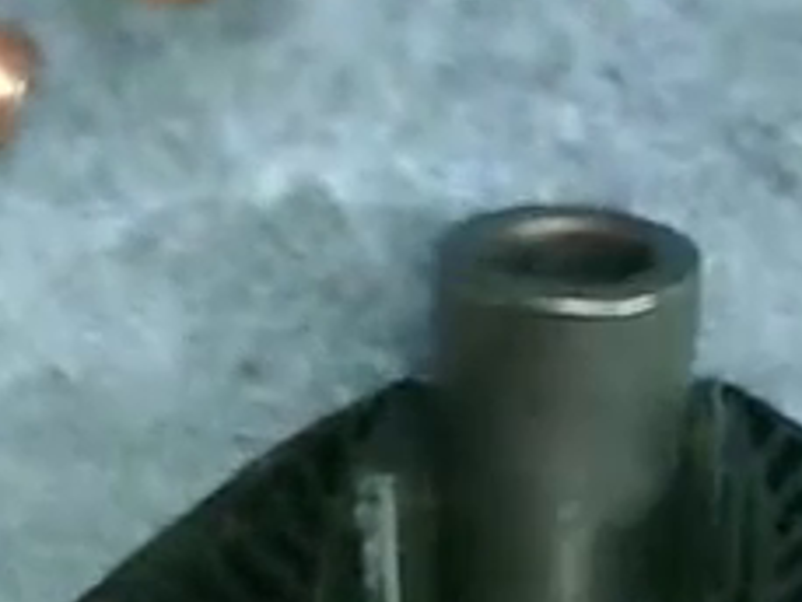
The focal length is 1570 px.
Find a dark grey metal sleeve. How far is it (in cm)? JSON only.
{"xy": [565, 302], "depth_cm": 10.1}
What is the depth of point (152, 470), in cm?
12.5
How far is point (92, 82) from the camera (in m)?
0.110
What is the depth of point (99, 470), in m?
0.125
